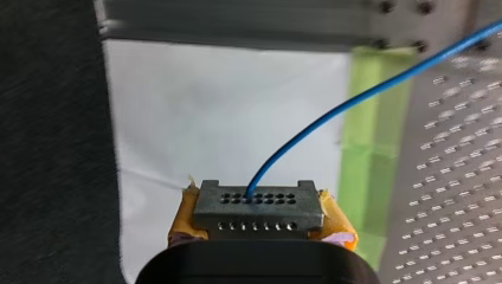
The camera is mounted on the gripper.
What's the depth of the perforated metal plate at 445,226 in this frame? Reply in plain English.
Estimated at 13.5 in.
